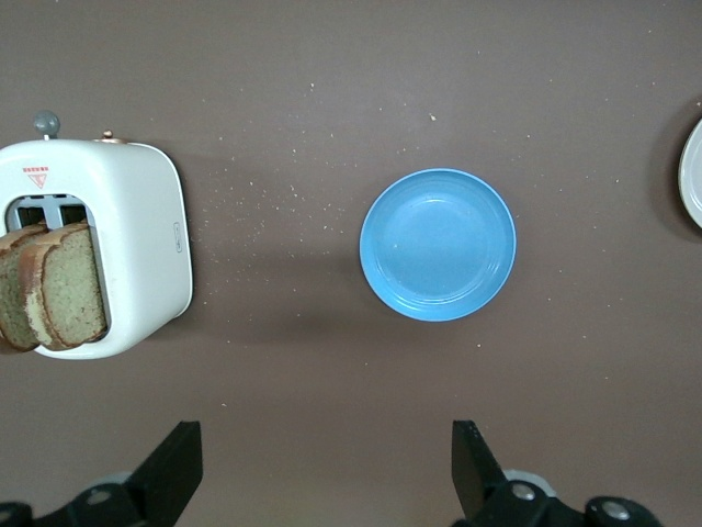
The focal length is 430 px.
Q1. Which one's nearer, the surface at column 340, row 219 or the surface at column 674, row 507? Answer in a sentence.
A1. The surface at column 340, row 219 is closer to the camera.

Q2. What's the depth of the surface at column 426, row 231 in this frame? Tell me briefly.
A2. Roughly 55.4 centimetres.

Q3. Quick one: depth of the surface at column 226, row 384? Tell me briefly.
A3. Looks like 61.8 centimetres.

Q4. How far back from the lens is the surface at column 646, row 68? Tell me briefly.
A4. About 51.2 centimetres.

